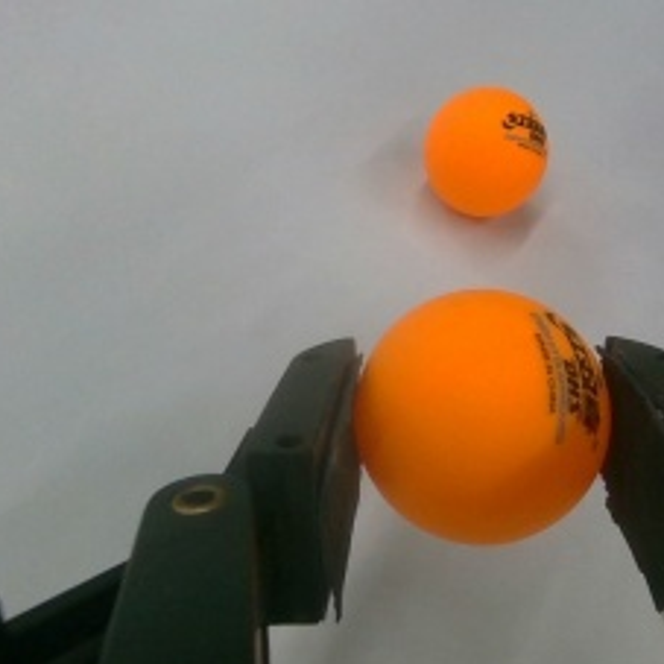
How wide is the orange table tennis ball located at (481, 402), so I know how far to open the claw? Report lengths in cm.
3 centimeters
